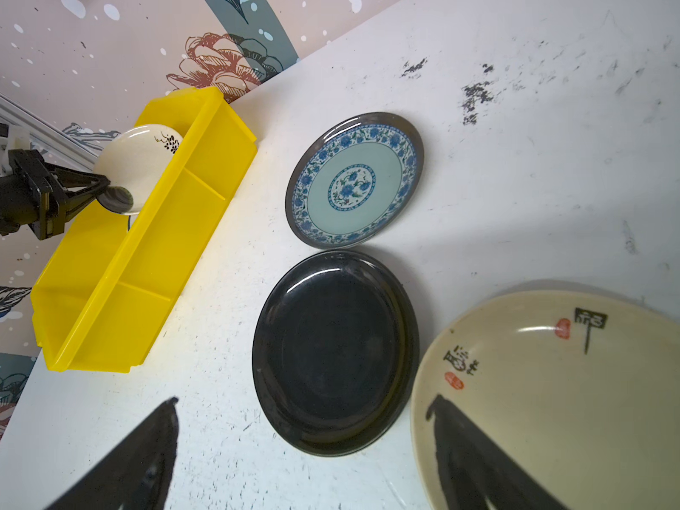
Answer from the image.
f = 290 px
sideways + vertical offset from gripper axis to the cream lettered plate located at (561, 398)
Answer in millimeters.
144 mm right, 53 mm down
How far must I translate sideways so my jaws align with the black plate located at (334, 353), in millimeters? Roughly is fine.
23 mm right
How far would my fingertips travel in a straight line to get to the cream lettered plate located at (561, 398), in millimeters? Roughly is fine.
Approximately 161 mm
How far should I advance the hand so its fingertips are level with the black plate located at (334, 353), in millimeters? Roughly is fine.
Approximately 118 mm
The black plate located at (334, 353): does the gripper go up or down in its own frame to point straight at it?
Down
